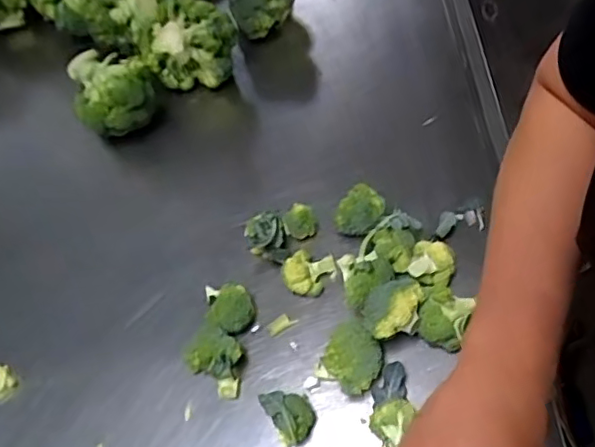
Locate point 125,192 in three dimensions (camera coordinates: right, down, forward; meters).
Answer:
(-0.218, -0.037, 0.810)

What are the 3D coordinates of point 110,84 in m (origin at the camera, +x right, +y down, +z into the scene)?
(-0.234, -0.175, 0.822)

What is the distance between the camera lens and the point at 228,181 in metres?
0.787

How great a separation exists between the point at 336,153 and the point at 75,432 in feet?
1.500

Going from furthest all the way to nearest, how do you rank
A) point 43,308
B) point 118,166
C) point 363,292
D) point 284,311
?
1. point 118,166
2. point 43,308
3. point 284,311
4. point 363,292

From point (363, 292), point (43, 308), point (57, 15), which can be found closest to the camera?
point (363, 292)

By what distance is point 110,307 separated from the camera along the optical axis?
74.3cm

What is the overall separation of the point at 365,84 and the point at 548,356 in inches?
23.69

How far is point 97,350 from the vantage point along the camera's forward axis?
72.4cm

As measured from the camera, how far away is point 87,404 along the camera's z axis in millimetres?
685

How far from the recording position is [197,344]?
25.17 inches

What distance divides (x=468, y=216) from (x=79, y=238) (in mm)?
494

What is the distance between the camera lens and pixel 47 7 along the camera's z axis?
0.935 meters

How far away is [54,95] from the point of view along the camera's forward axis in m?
0.902

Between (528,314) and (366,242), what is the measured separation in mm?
372

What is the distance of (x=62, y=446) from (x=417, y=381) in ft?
1.290

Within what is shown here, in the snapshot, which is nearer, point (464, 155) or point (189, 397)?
point (189, 397)

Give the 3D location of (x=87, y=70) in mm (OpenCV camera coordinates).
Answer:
(-256, -188, 805)

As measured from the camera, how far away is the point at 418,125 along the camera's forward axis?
80.3cm

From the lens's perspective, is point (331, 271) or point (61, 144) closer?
point (331, 271)

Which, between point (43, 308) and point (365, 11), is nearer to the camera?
point (43, 308)

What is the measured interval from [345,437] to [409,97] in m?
0.476

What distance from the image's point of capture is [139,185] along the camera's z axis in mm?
817
